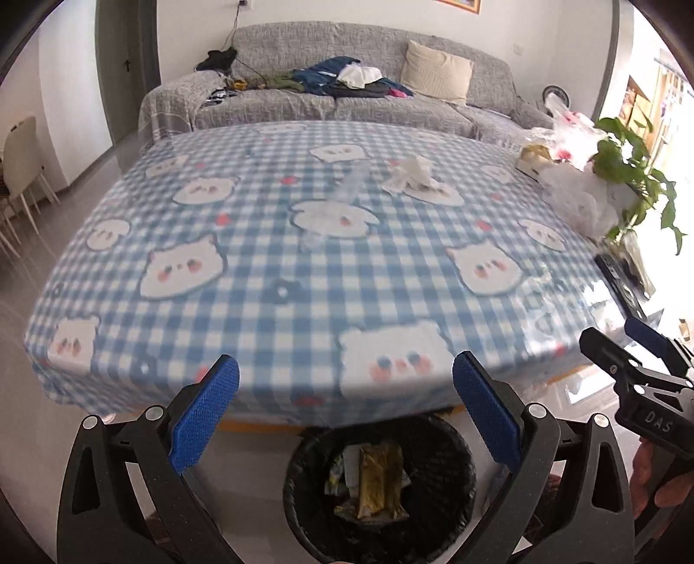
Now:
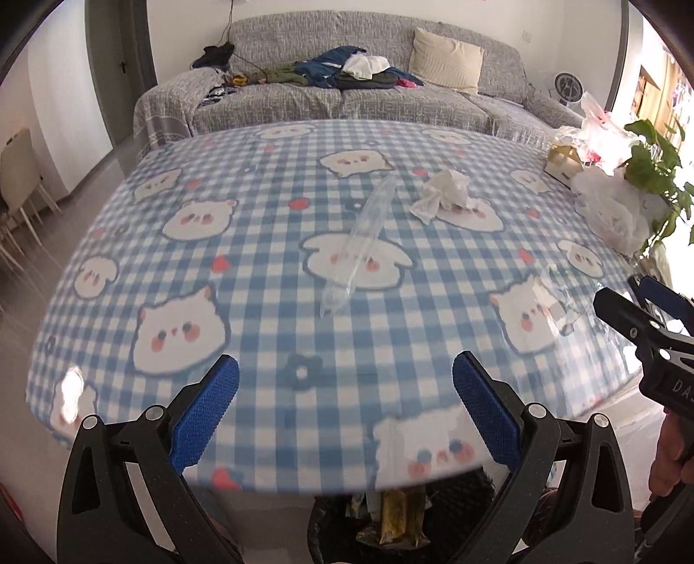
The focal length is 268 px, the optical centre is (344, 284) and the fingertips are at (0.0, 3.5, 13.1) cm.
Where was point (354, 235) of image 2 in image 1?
[332, 201]
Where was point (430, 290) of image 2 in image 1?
[393, 241]
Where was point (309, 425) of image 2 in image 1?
[286, 331]
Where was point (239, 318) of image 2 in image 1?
[235, 255]
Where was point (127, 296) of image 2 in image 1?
[139, 245]
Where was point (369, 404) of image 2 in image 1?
[337, 316]
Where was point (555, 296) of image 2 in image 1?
[512, 258]
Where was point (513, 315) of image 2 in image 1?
[468, 265]
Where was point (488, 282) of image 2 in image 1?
[445, 240]
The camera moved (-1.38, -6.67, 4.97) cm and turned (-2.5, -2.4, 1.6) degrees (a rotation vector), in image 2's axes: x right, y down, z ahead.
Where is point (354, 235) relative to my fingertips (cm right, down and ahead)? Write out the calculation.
In image 1: (332, 201)
Lens distortion: small
With the camera's turn undone = (332, 201) rotated by (2.5, 2.4, -1.6) degrees = (341, 188)
Parallax in y = 188 - 235 = -47 px
Pixels from centre = 188 - 284 = -96 px
Depth = (focal length * move down - pixels from centre * move ahead) / parallax = (268 * (-6.67) - (-96) * 4.97) / (-47) = (-1787.56 - (-477.12)) / (-47) = -1310.44 / (-47) = 27.9 cm
Right of the camera = (x - centre x) * depth / focal length = (354 - 344) * 27.9 / 268 = 1.0 cm
Down from the camera = (y - centre y) * depth / focal length = (235 - 284) * 27.9 / 268 = -5.1 cm
Offset = (right, down, depth) - fingertips = (1.0, -5.1, 27.9) - (0.0, 3.5, 13.1) = (1.0, -8.6, 14.8) cm
If I closed now, would that point be between the fingertips? no
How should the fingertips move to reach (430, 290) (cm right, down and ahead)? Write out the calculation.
In image 1: (393, 241)
Lens distortion: small
With the camera's turn undone = (393, 241) rotated by (2.5, 2.4, -1.6) degrees = (404, 227)
Parallax in y = 227 - 290 = -63 px
Pixels from centre = 227 - 284 = -57 px
Depth = (focal length * move down - pixels from centre * move ahead) / parallax = (268 * (-6.67) - (-57) * 4.97) / (-63) = (-1787.56 - (-283.29)) / (-63) = -1504.27 / (-63) = 23.9 cm
Right of the camera ≈ 8.0 cm
Down from the camera ≈ 0.5 cm
Offset = (right, down, depth) - fingertips = (8.0, 0.5, 23.9) - (0.0, 3.5, 13.1) = (8.0, -3.0, 10.8) cm
If I closed now, would that point be between the fingertips? no
